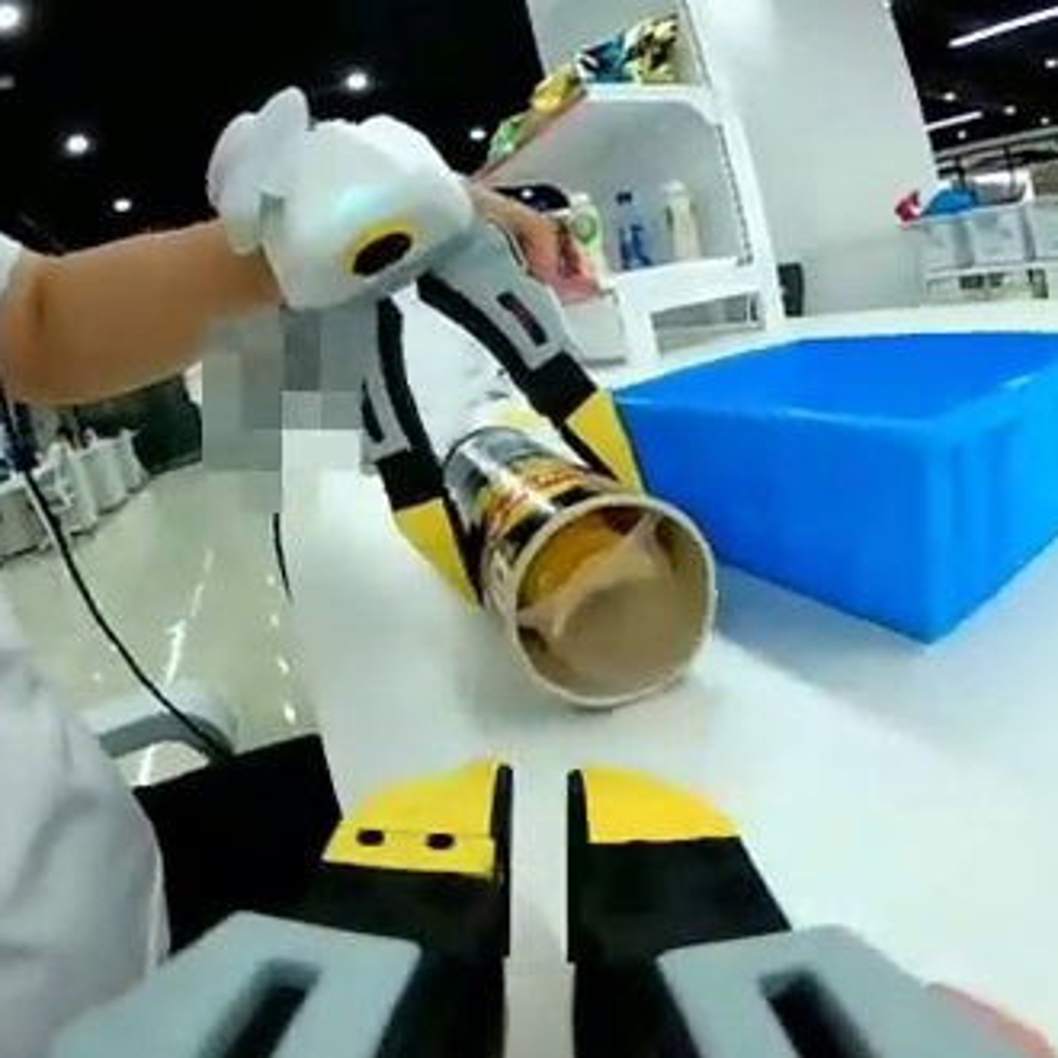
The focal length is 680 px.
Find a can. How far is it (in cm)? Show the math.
Pixel: (591, 572)
Edge pixels: (519, 658), (611, 479)
Apparent size = sqrt((611 - 519)^2 + (658 - 479)^2) = 201 px
Real size: about 6.5 cm
Distance from the camera = focal length * real size / apparent size = 680 * 6.5 / 201 = 22.0 cm
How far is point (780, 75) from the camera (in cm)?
259.2
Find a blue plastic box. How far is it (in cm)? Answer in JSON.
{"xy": [883, 476], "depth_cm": 18.5}
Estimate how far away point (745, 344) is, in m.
1.150
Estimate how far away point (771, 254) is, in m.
1.334
